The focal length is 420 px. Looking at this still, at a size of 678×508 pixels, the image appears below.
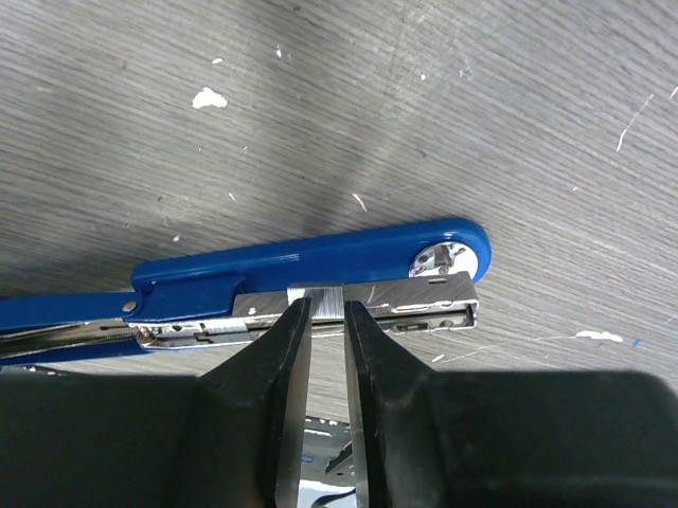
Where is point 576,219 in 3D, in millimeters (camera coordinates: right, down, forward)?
(102, -16, 173)

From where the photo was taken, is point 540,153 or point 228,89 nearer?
point 228,89

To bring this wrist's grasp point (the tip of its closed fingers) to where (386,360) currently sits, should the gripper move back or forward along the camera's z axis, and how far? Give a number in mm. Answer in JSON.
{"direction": "back", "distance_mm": 61}

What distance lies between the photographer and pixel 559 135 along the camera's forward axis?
0.476 ft

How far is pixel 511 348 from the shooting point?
0.24m

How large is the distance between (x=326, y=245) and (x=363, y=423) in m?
0.10

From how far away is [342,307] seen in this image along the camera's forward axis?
14.8 centimetres

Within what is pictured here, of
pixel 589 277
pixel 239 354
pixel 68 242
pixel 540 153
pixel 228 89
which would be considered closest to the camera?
pixel 239 354

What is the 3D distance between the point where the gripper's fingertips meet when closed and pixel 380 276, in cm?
3.1

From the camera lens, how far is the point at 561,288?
204 mm

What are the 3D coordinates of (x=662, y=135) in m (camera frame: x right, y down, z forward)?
(0.117, -0.044, 0.147)

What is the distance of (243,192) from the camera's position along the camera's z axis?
0.514ft

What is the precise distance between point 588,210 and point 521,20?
0.283ft

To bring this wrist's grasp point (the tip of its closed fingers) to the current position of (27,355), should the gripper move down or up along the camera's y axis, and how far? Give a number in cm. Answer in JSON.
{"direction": "down", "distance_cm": 2.3}

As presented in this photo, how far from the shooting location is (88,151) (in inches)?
5.60

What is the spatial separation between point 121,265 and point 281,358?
0.12 metres

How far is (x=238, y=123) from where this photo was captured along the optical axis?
0.14 metres

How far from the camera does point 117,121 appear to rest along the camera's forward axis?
0.14 m

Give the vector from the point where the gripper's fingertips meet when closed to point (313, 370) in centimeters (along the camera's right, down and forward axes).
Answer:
(-1.0, 4.9, 9.8)

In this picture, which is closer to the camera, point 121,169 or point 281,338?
point 281,338

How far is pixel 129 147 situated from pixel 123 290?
7.8cm

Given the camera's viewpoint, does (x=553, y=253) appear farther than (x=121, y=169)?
Yes

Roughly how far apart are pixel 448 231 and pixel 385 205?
27 millimetres

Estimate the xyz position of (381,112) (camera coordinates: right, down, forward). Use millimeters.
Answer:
(16, -48, 137)

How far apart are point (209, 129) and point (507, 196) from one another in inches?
4.49

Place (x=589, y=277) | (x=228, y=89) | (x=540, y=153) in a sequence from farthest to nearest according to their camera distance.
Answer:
1. (x=589, y=277)
2. (x=540, y=153)
3. (x=228, y=89)

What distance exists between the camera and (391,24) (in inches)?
4.66
